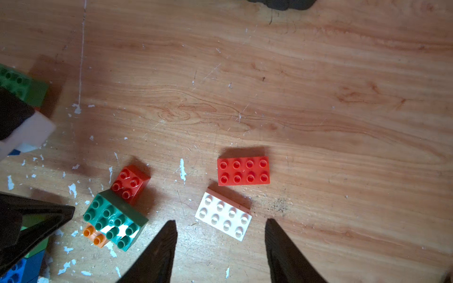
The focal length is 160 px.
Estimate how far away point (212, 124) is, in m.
0.220
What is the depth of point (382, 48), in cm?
21.2
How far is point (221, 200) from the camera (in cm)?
19.7
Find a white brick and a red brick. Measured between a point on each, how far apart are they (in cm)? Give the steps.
White brick: at (230, 216), depth ≈ 19.3 cm
Red brick: at (243, 171), depth ≈ 19.7 cm
Difference across the image ≈ 5.3 cm
Depth difference = 19.7 − 19.3 = 0.4 cm
Straight-line distance = √(difference across the image² + depth difference²) = √(5.3² + 0.4²) = 5.3 cm
